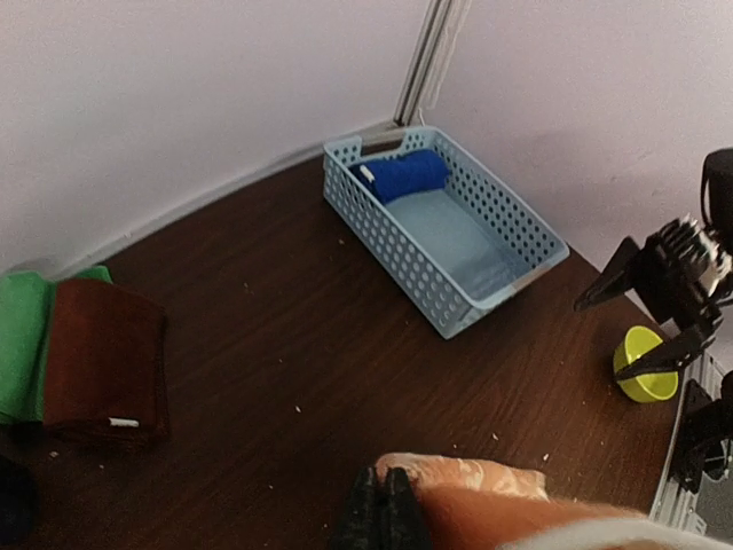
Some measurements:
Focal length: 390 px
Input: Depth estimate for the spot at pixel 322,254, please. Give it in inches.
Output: 18.5
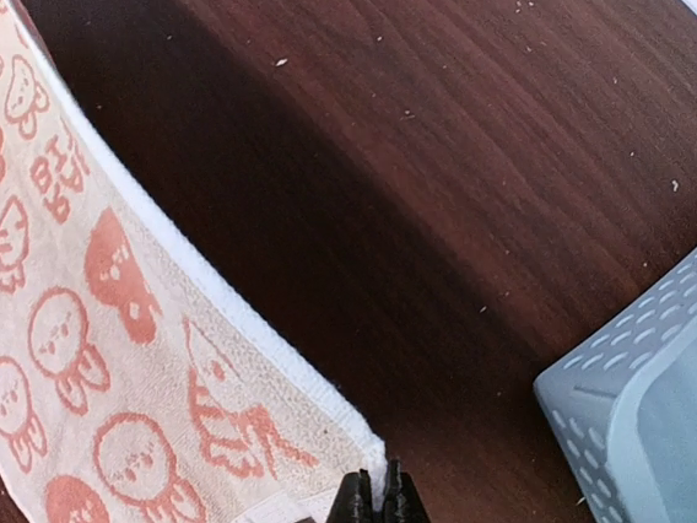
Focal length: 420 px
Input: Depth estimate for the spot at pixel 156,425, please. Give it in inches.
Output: 6.6
